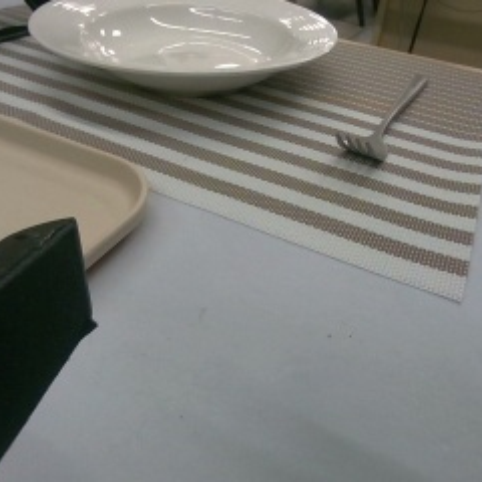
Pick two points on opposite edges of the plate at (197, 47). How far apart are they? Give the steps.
True span ≈ 17.4 cm
Opposite edges: (47, 48), (330, 48)
Span in the image = 330 - 47 = 283 px
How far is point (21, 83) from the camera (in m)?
0.294
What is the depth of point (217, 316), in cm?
16.1
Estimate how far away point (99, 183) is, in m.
0.209
